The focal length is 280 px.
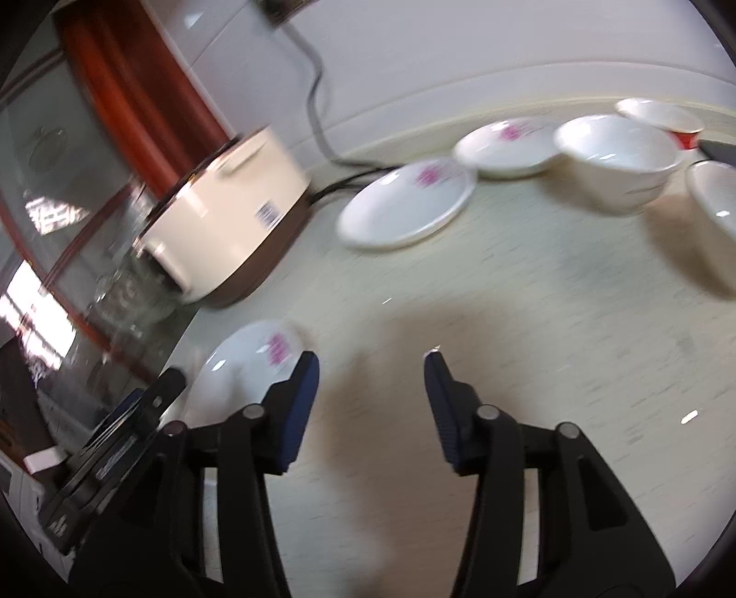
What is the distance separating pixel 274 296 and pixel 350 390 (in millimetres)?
170

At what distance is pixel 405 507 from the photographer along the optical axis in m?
0.111

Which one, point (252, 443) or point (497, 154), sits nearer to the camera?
point (252, 443)

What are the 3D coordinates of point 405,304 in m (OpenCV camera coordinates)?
(0.024, 0.012, 0.207)

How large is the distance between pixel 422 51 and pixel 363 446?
43.5 centimetres

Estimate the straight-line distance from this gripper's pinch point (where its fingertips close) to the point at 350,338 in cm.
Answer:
8.3

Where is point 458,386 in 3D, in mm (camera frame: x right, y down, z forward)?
(29, 33, 87)

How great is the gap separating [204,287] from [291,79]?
35.1 cm

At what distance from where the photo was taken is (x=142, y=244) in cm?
25.8

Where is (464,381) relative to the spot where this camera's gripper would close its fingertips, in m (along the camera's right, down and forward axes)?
(0.051, 0.016, 0.017)

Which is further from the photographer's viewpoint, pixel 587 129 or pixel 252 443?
pixel 587 129

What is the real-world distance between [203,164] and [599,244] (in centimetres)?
39.5

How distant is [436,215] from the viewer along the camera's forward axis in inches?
10.48

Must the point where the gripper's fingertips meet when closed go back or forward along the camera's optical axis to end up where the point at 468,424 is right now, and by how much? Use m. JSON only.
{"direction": "back", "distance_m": 0.059}

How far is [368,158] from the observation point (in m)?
0.426

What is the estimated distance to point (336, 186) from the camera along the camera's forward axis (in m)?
0.394

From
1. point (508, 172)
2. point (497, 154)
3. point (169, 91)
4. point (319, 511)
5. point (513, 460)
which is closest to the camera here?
point (513, 460)

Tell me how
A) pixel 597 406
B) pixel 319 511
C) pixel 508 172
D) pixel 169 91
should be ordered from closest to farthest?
pixel 597 406 < pixel 319 511 < pixel 508 172 < pixel 169 91

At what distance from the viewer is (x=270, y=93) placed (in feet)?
1.238

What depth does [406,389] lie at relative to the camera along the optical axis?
16.0cm

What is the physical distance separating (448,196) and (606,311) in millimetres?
200

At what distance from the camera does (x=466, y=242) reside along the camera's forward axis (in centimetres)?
22.3

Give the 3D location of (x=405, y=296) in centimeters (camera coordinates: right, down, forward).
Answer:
(2.5, 0.6, 21.3)

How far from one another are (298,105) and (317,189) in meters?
0.166

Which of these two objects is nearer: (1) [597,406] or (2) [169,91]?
(1) [597,406]

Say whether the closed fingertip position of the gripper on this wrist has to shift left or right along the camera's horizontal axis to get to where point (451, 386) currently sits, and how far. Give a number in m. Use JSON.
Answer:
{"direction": "right", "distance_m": 0.025}

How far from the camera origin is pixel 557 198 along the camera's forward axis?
0.668ft
